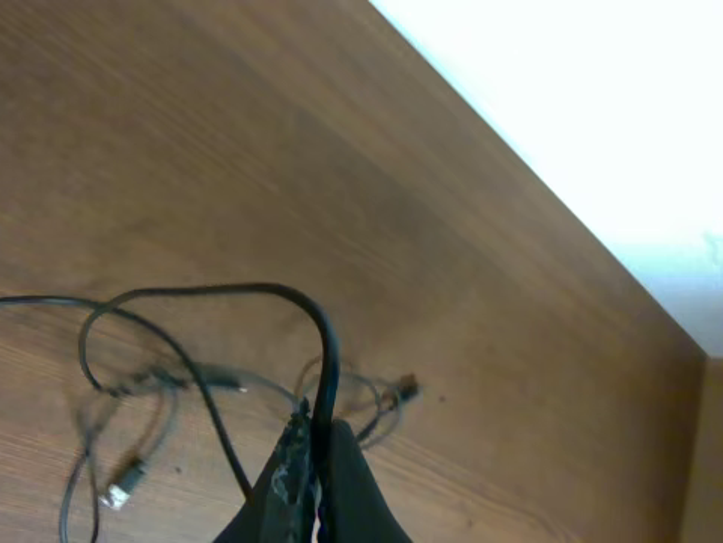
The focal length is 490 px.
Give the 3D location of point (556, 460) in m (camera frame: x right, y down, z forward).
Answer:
(0.262, 0.255, 0.674)

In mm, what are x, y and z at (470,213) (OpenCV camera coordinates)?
(126, -68, 580)

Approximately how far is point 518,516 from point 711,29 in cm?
55.1

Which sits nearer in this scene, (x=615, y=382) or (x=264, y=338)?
(x=264, y=338)

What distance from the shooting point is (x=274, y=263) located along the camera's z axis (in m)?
0.419

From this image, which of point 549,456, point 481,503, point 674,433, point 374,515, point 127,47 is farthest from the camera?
point 674,433

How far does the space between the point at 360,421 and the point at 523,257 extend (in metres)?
0.314

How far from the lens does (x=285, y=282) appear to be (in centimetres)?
42.5

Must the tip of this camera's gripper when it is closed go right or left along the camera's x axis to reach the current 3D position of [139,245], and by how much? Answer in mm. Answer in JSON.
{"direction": "left", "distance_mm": 156}

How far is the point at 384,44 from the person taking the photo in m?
0.506

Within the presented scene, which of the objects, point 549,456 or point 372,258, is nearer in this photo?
point 372,258

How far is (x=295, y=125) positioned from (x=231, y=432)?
269mm

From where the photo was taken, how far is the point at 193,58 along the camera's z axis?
37.9cm

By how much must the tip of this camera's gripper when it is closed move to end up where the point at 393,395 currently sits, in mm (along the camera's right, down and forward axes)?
(40, 92, 403)

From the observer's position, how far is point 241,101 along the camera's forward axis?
1.326ft

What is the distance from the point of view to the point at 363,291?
18.84 inches

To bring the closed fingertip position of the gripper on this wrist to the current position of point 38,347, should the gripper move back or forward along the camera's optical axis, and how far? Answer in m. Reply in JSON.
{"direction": "forward", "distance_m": 0.212}

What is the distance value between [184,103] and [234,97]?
0.145 ft

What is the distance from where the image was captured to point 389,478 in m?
0.492

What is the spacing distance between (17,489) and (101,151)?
23.2 cm

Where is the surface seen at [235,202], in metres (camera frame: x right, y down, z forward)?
(-0.104, -0.057, 0.398)

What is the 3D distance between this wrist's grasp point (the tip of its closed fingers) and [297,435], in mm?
14

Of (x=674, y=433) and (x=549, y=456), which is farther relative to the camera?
(x=674, y=433)

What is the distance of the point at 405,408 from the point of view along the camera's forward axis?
0.508 meters

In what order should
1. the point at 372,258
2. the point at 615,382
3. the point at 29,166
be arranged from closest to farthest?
the point at 29,166 < the point at 372,258 < the point at 615,382

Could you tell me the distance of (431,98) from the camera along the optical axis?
546 millimetres

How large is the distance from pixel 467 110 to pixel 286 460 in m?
0.570
